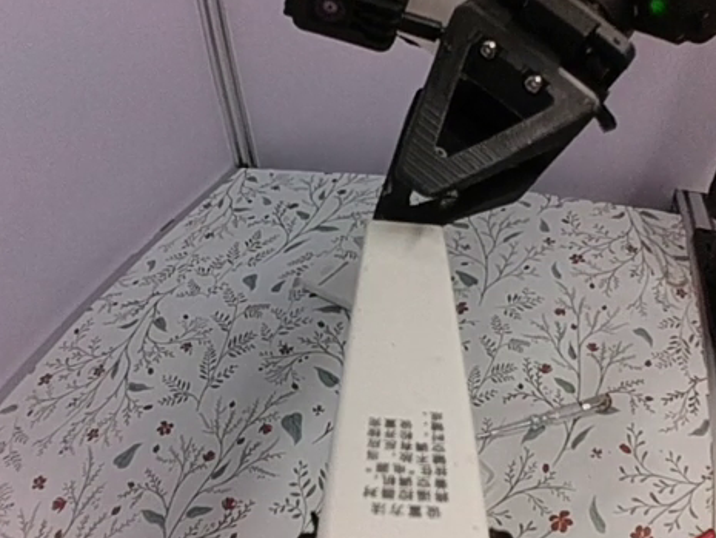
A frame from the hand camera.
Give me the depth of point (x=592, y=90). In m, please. around 0.175 m
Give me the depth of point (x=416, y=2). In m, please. around 0.218 m
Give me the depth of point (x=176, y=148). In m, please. around 0.788 m
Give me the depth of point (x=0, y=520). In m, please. around 0.375 m
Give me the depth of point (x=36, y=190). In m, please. around 0.561 m
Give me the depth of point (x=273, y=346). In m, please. around 0.522 m
